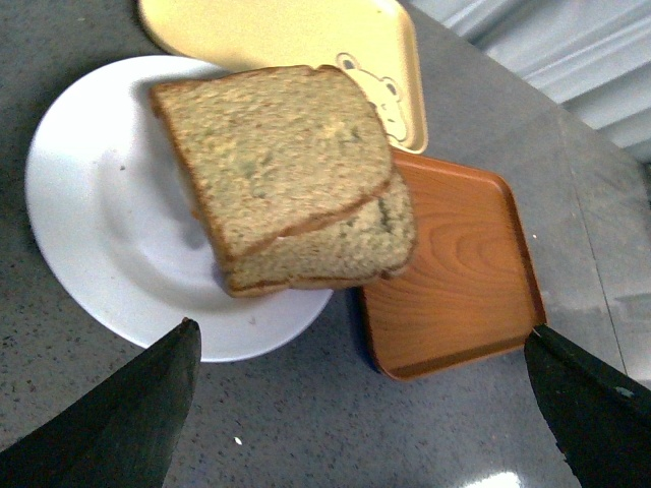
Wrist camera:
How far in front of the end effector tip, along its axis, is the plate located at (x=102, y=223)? Still 12.1 cm.
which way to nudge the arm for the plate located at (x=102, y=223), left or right That's left.
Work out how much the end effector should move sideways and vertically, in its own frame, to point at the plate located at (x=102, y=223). You'd move 13.1 cm to the left and 2.8 cm down.
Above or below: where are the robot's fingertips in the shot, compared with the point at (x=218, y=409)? In the shot, the robot's fingertips are above the point at (x=218, y=409).
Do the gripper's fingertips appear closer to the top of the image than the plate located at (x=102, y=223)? No.
